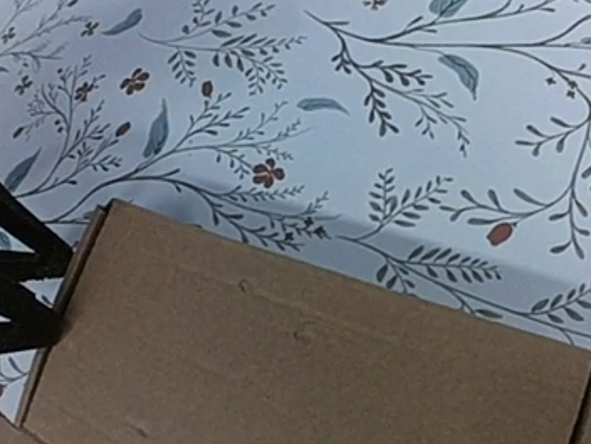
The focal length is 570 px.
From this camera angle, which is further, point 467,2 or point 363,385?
point 467,2

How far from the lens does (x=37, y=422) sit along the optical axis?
0.183 metres

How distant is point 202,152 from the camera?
26.6 cm

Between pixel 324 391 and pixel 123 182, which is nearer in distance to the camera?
pixel 324 391

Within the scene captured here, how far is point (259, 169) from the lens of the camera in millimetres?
252

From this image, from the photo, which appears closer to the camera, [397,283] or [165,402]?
[165,402]

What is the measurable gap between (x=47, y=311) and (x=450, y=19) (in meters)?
0.212

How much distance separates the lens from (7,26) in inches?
14.46

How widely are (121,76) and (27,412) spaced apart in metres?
0.187

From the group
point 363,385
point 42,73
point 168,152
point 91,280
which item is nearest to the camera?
point 363,385

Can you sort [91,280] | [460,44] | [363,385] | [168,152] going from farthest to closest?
[168,152]
[460,44]
[91,280]
[363,385]

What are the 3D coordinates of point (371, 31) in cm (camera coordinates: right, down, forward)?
(3.4, -9.1, 26.2)

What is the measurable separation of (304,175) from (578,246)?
0.380 ft

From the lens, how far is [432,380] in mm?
148

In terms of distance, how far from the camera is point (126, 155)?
0.919 feet

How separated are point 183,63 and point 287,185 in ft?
0.328

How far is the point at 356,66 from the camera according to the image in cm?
25.7

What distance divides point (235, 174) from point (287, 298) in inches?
3.86

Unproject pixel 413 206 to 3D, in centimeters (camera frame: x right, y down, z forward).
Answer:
(4.7, -0.6, 22.4)

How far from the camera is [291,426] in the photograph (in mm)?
157

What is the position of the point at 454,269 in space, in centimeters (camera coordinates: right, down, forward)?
(6.0, 1.8, 21.0)

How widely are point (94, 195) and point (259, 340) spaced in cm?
14.9

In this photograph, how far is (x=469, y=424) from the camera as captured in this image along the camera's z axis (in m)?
0.141
